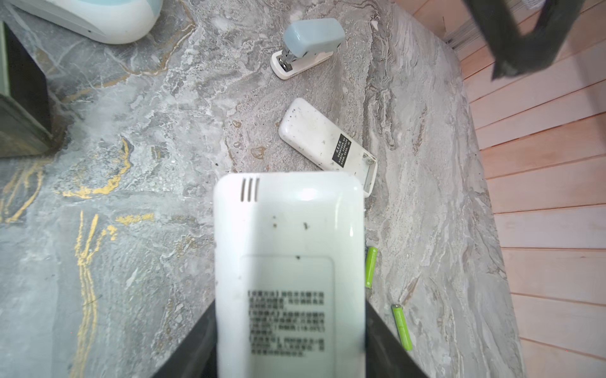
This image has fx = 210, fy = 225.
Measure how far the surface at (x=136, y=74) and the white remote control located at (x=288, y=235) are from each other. 19.8 cm.
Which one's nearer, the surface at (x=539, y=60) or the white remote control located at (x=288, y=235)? The white remote control located at (x=288, y=235).
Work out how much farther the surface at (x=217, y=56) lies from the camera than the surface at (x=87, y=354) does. 8.9 cm.
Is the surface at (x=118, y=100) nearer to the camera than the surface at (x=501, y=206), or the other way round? The surface at (x=118, y=100).
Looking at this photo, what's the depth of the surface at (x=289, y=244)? 6.8 cm.
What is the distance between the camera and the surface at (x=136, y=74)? 18.0 cm.
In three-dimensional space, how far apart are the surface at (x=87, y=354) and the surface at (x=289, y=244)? 16.0 cm.
